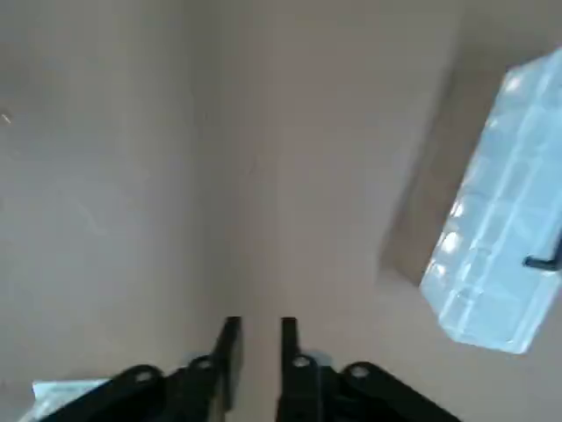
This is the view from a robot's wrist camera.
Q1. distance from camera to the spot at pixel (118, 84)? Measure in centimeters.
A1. 46.3

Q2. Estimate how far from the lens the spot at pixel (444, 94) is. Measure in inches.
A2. 18.0

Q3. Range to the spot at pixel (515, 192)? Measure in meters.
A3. 0.401

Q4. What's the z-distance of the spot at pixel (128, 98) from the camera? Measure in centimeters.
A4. 46.8

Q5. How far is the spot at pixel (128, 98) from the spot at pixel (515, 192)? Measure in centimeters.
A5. 51.1

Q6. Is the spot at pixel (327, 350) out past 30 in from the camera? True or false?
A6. false

